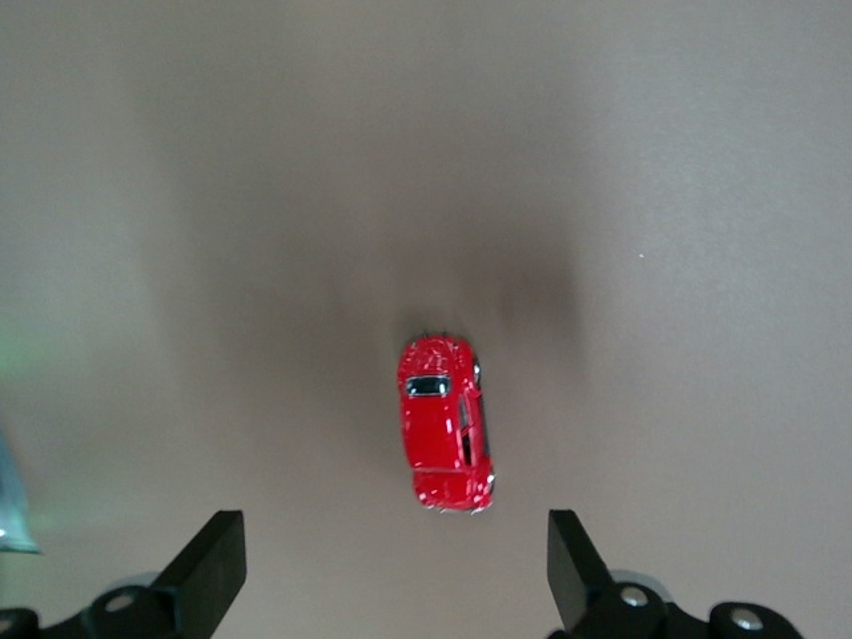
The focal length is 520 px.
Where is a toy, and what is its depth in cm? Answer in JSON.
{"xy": [443, 441], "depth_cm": 22.8}
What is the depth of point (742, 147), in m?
0.19
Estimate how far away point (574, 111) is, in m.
0.21
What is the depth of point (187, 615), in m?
0.12
